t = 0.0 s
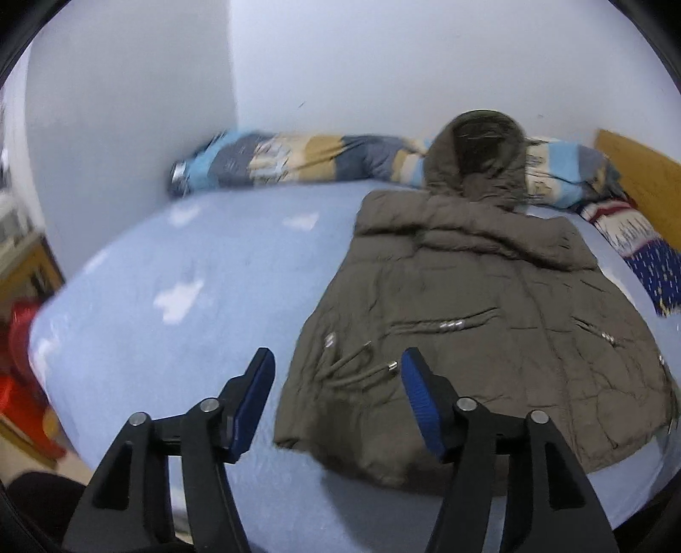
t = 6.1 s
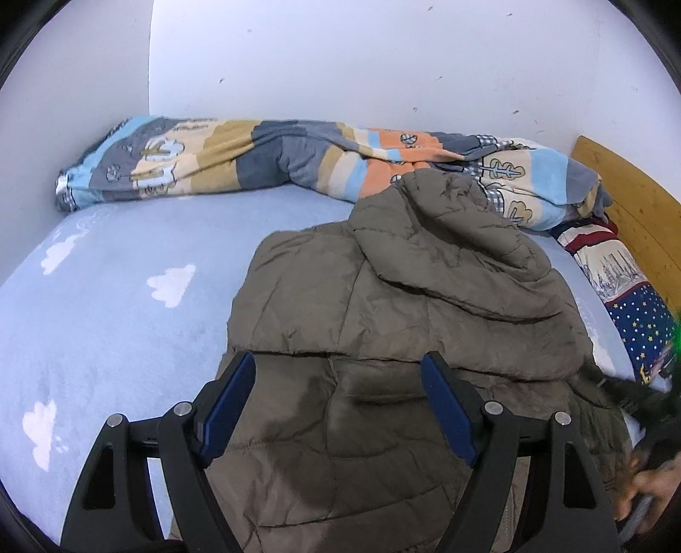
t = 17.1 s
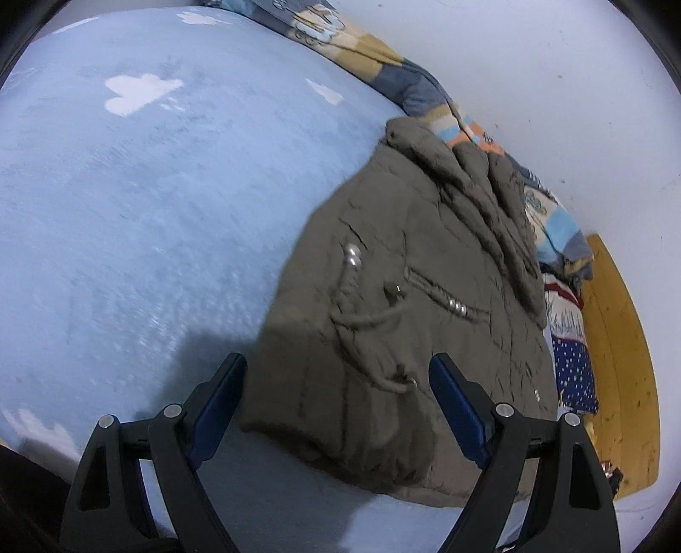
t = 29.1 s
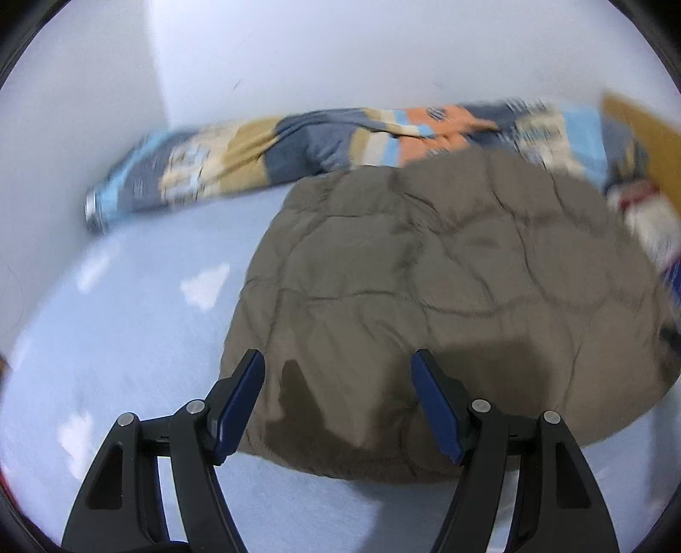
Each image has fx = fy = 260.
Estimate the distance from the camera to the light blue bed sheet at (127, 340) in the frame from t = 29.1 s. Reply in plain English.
Looking through the camera, the light blue bed sheet at (127, 340) in the frame from t = 29.1 s is about 9.7 inches away.
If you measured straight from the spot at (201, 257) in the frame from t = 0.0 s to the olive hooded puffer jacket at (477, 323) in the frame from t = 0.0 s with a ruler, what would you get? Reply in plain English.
Measured point to point, the spot at (201, 257) in the frame from t = 0.0 s and the olive hooded puffer jacket at (477, 323) in the frame from t = 0.0 s are 17.5 inches apart.
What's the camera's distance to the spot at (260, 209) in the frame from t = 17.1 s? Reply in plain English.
From where the picture was taken, the spot at (260, 209) in the frame from t = 17.1 s is about 6.7 inches away.
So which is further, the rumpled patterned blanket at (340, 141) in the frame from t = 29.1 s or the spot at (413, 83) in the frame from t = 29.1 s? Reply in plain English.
Given the rumpled patterned blanket at (340, 141) in the frame from t = 29.1 s and the spot at (413, 83) in the frame from t = 29.1 s, the farther one from the lens is the spot at (413, 83) in the frame from t = 29.1 s.
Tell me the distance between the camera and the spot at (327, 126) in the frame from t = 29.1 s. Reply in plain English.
Relative to the camera, the spot at (327, 126) in the frame from t = 29.1 s sits at a depth of 18.0 inches.
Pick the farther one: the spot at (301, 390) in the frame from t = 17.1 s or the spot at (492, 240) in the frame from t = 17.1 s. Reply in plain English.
For the spot at (301, 390) in the frame from t = 17.1 s versus the spot at (492, 240) in the frame from t = 17.1 s, the deeper object is the spot at (492, 240) in the frame from t = 17.1 s.
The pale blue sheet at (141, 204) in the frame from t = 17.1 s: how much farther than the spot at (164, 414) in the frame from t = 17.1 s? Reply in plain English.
The offset in depth of the pale blue sheet at (141, 204) in the frame from t = 17.1 s relative to the spot at (164, 414) in the frame from t = 17.1 s is 2.3 inches.
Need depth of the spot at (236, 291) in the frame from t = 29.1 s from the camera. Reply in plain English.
The estimated depth of the spot at (236, 291) in the frame from t = 29.1 s from the camera is 11.8 inches.
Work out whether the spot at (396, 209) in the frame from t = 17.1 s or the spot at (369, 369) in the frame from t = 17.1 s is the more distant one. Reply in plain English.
Between the spot at (396, 209) in the frame from t = 17.1 s and the spot at (369, 369) in the frame from t = 17.1 s, the greater distance from the camera belongs to the spot at (396, 209) in the frame from t = 17.1 s.
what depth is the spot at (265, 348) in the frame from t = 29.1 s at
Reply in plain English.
From where the picture was taken, the spot at (265, 348) in the frame from t = 29.1 s is about 6.3 inches away.
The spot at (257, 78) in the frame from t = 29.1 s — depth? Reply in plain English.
The camera's distance to the spot at (257, 78) in the frame from t = 29.1 s comes out to 27.0 inches.
